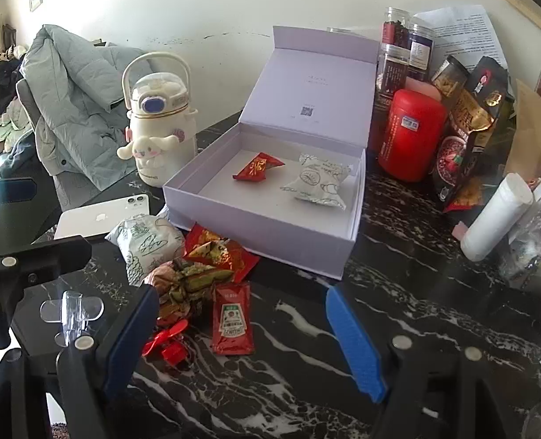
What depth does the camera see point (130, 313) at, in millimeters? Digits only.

85

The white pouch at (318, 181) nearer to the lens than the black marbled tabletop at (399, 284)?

Nope

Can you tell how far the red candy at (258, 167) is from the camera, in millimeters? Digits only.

394

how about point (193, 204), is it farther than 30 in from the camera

Nope

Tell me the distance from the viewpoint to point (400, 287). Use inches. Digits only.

11.3

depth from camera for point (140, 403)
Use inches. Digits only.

6.7

